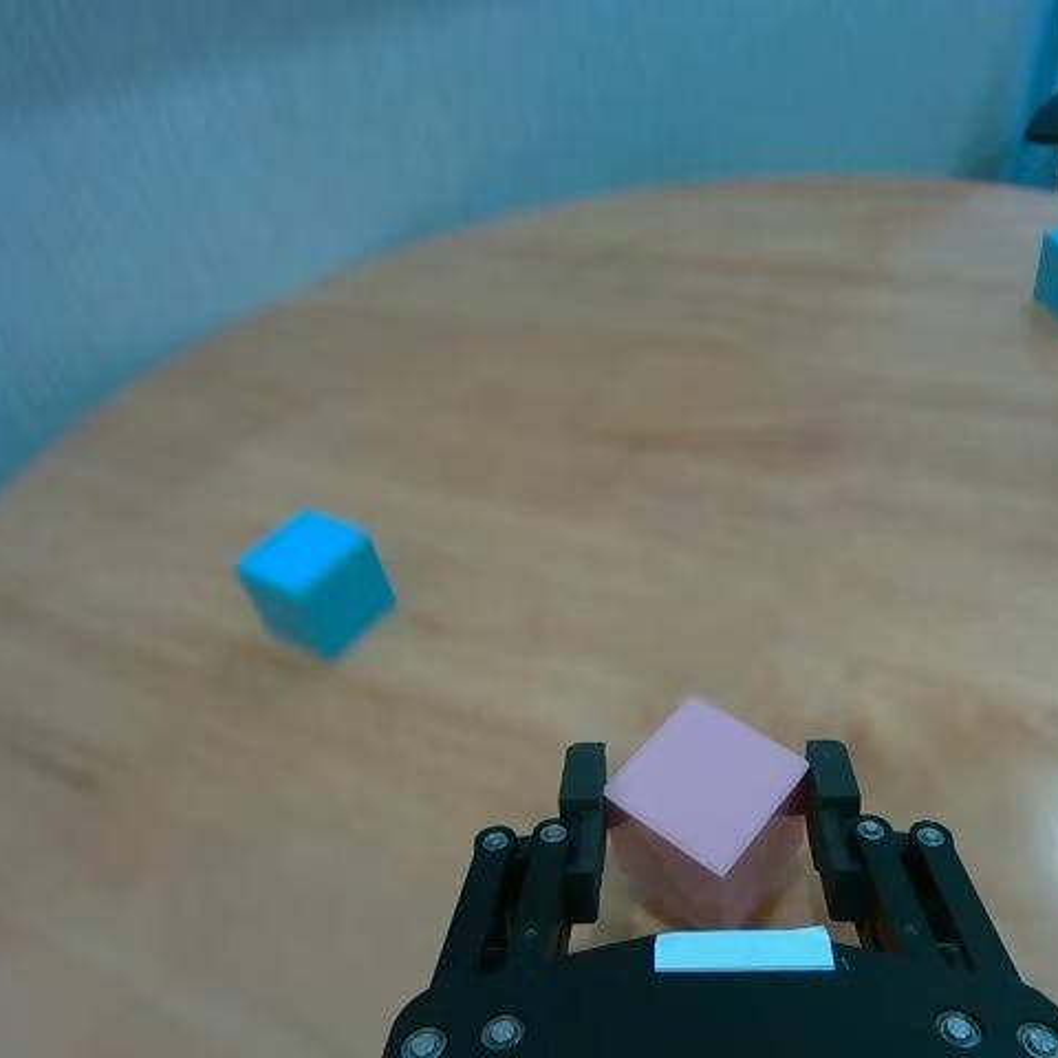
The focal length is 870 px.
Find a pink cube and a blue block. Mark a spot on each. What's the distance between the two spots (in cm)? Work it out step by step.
Pink cube: pixel (710, 827), depth ≈ 16.2 cm
Blue block: pixel (314, 578), depth ≈ 25.1 cm
Offset across the image ≈ 11.8 cm
Depth offset = 25.1 − 16.2 = 8.9 cm
Total distance = √(offset across the image² + depth offset²) = √(11.8² + 8.9²) = 14.8 cm
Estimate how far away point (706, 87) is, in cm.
71.3
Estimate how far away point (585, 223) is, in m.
0.53
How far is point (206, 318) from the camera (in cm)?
47.2
